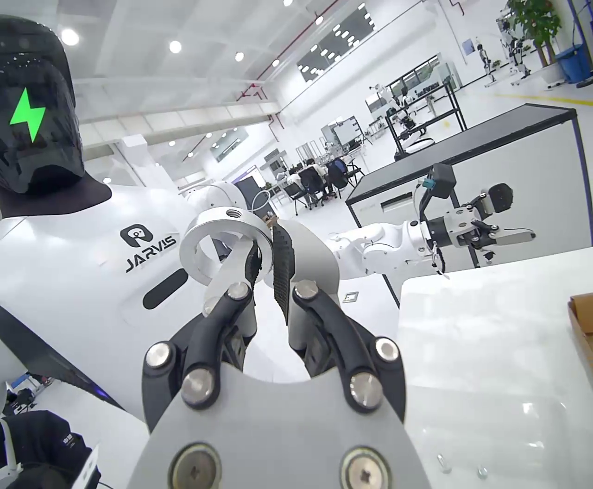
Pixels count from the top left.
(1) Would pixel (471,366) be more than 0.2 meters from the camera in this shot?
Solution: yes
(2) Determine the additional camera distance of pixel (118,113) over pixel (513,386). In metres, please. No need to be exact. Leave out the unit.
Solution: 4.2
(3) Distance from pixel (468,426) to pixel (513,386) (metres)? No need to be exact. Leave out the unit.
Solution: 0.1
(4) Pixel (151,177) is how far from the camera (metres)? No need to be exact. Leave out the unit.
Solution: 4.4
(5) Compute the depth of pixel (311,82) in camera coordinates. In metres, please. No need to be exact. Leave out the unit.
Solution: 6.3
